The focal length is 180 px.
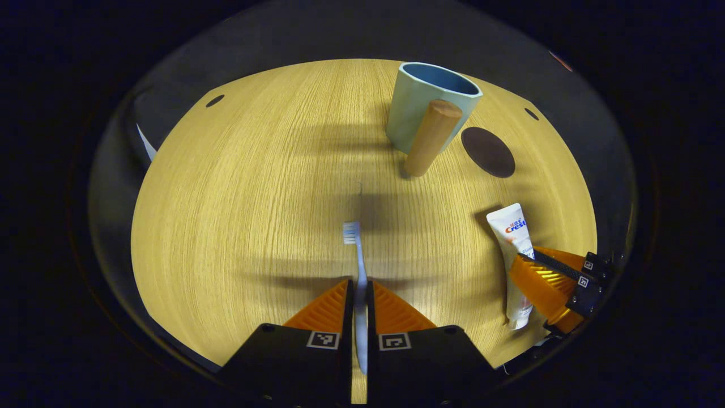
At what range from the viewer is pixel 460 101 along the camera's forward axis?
0.113 m

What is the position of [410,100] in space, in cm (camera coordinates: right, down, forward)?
(4.5, -11.2, 13.5)

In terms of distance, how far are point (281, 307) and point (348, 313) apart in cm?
9.2

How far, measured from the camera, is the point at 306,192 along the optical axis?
183 millimetres

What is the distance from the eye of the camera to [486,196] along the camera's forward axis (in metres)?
0.188

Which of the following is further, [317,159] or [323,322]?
[317,159]

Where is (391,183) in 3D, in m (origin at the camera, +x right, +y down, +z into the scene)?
(0.032, -0.030, 0.189)

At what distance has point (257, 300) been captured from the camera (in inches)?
5.58

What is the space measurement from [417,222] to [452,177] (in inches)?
3.14

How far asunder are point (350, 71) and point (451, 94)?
307 mm

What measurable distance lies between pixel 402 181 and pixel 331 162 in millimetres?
83

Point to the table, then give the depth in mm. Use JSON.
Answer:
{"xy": [238, 187], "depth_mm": 184}

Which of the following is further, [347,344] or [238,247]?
[238,247]

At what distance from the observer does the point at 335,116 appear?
22.5 cm

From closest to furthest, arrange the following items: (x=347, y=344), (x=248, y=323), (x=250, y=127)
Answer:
(x=347, y=344) < (x=248, y=323) < (x=250, y=127)

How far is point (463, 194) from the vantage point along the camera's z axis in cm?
18.5

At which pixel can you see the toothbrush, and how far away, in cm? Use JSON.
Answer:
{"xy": [361, 275], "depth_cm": 15.2}

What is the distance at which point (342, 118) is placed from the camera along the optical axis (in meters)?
0.224

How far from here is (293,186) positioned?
7.30 inches
